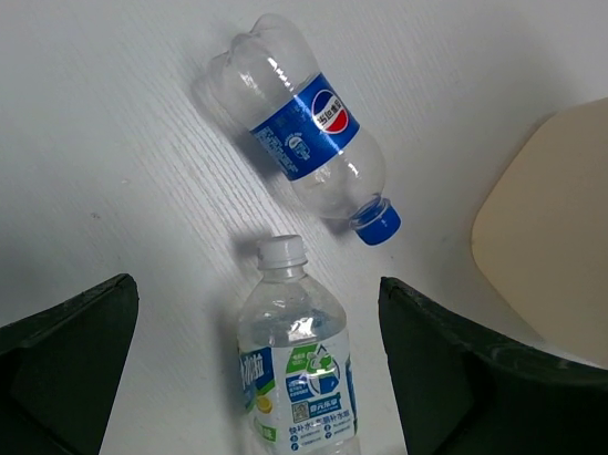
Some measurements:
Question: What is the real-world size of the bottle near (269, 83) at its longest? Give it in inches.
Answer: 6.2 inches

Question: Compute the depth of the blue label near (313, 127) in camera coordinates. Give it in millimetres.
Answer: 253 millimetres

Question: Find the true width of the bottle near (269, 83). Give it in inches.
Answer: 2.1 inches

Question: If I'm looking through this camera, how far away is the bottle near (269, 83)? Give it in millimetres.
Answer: 248 millimetres

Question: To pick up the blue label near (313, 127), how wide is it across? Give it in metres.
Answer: 0.052 metres

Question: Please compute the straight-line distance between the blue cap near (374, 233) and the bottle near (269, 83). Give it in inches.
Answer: 4.6 inches

